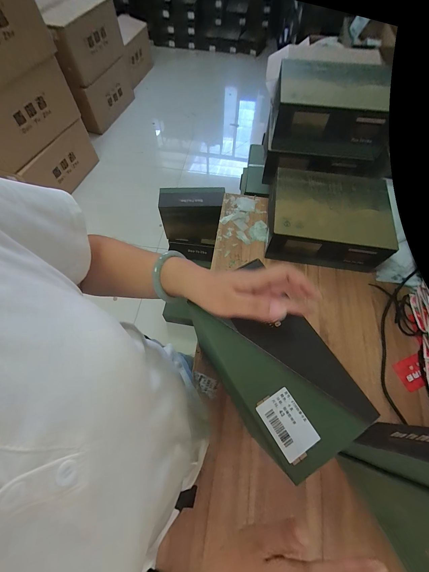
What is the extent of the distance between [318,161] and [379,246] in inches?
13.52

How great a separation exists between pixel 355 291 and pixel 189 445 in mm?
628

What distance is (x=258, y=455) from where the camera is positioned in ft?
1.69

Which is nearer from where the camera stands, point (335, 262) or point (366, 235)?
point (366, 235)

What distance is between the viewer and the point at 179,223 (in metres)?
1.25

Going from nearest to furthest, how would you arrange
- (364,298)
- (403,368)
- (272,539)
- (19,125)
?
(272,539) < (403,368) < (364,298) < (19,125)

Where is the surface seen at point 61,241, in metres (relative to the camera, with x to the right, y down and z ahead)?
(-0.172, -0.050, 0.269)

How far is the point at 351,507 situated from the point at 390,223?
0.67 metres

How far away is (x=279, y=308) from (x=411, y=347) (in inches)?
25.11

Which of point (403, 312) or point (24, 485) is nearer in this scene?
point (24, 485)

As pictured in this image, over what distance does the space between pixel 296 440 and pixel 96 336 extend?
24.5 centimetres

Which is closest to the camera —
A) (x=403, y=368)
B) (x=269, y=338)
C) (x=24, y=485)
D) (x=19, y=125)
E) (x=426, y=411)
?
(x=24, y=485)

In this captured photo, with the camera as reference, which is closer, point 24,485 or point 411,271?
point 24,485

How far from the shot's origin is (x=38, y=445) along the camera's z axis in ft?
0.45

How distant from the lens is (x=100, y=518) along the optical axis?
0.15 metres

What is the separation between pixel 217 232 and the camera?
80.5cm

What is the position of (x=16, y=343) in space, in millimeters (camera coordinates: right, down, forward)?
(-125, 36, 152)

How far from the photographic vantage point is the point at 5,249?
18.5cm

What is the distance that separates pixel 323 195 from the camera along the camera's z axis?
69.8cm

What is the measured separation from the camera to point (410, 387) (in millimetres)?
600

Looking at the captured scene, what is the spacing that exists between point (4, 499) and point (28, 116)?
2038 mm

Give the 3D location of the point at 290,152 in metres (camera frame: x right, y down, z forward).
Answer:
(0.240, -0.419, 0.755)

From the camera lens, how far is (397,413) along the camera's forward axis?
559 millimetres
